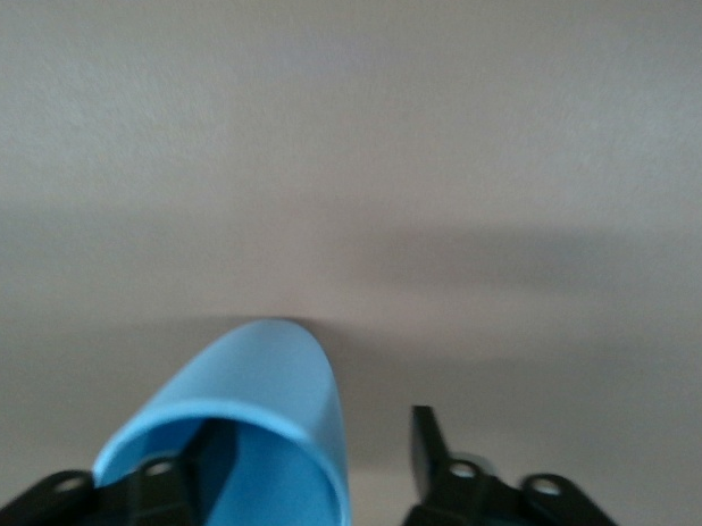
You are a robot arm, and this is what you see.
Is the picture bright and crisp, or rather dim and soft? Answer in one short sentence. It's rather dim and soft, with blurry shadows on the grey surface.
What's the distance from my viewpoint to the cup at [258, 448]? 194 mm
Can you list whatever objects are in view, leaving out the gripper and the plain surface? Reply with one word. Cup
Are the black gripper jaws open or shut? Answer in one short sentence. The jaws are open, with a clear gap between them.
